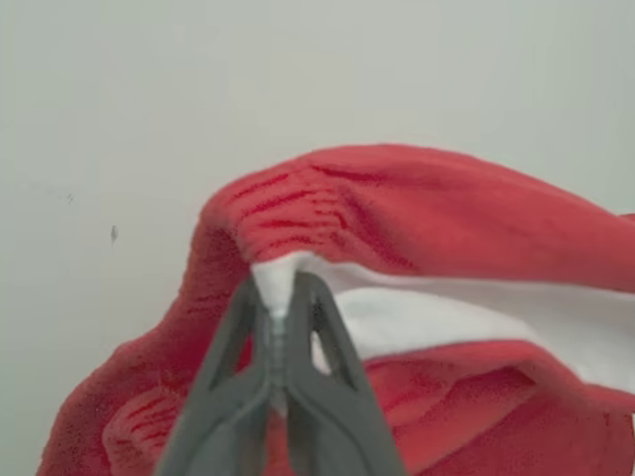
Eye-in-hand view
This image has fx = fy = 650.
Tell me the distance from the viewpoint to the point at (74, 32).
About 269 millimeters.

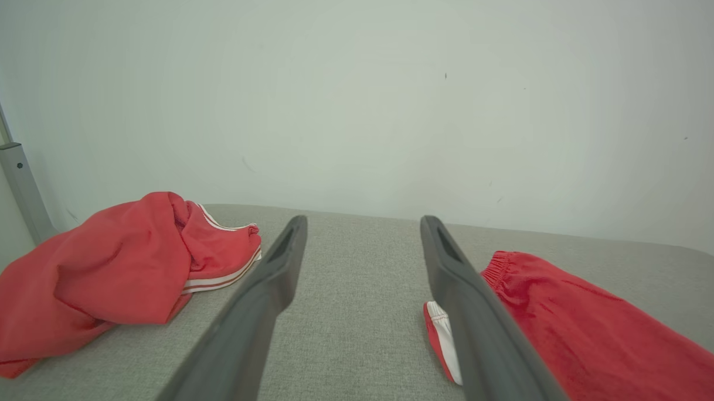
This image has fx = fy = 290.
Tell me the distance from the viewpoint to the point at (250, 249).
About 297 millimeters.

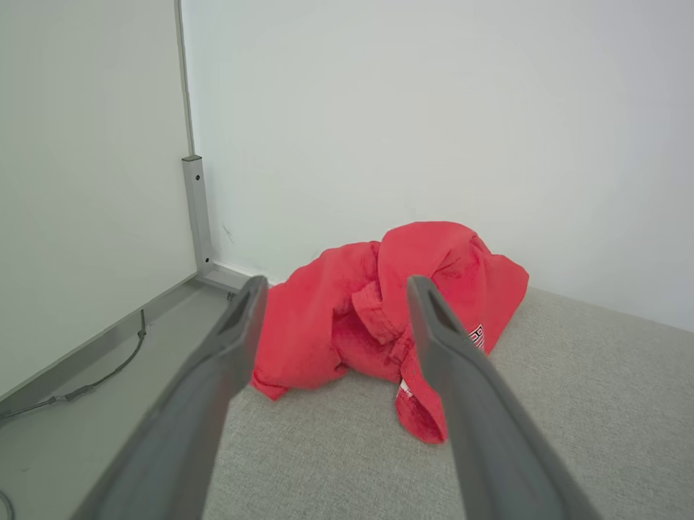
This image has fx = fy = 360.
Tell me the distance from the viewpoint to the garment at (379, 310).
About 260 millimeters.

